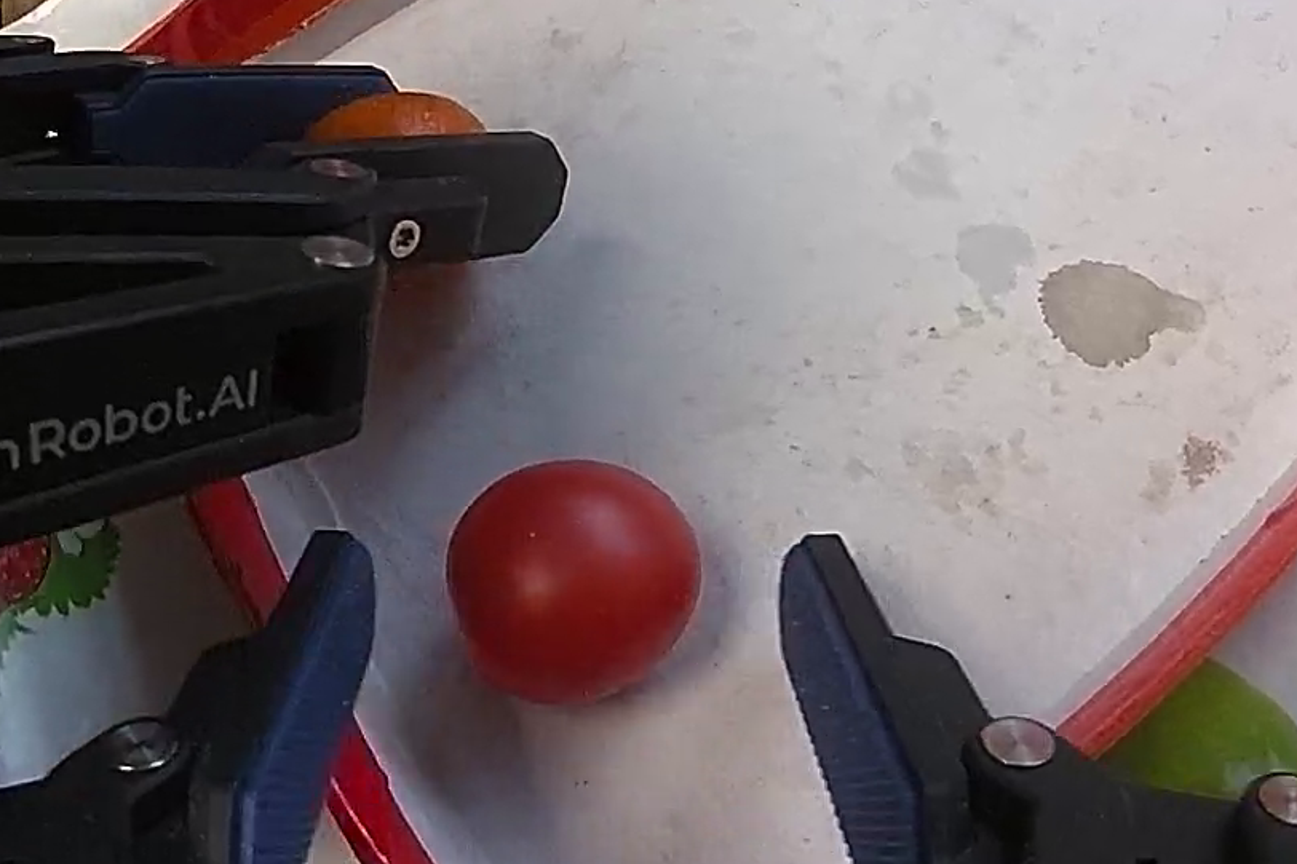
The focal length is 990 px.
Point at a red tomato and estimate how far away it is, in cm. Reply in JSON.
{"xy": [574, 578], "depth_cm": 11.5}
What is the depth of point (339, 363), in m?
0.086
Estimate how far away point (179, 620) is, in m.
0.152
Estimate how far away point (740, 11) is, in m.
0.193
